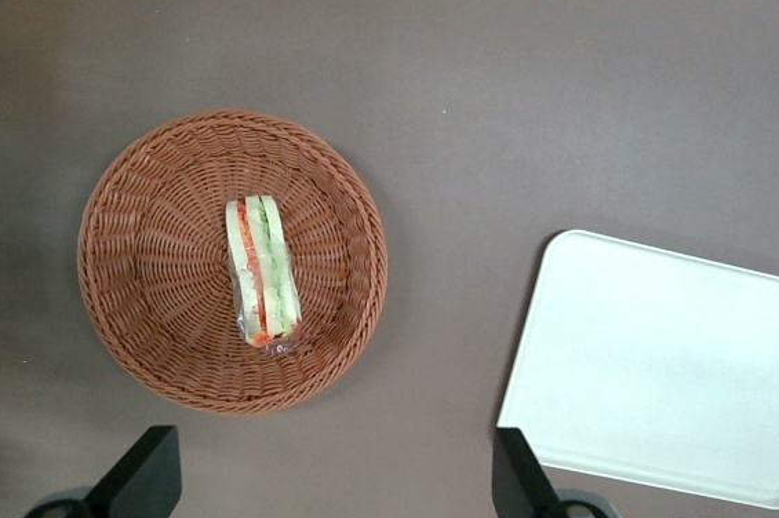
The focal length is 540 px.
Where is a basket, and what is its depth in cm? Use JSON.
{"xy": [142, 216], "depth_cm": 53.9}
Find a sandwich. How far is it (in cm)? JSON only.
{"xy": [262, 270], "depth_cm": 46.9}
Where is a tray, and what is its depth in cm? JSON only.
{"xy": [666, 367], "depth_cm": 59.5}
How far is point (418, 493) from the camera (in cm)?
60.5
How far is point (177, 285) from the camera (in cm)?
54.8
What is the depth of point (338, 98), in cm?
54.1
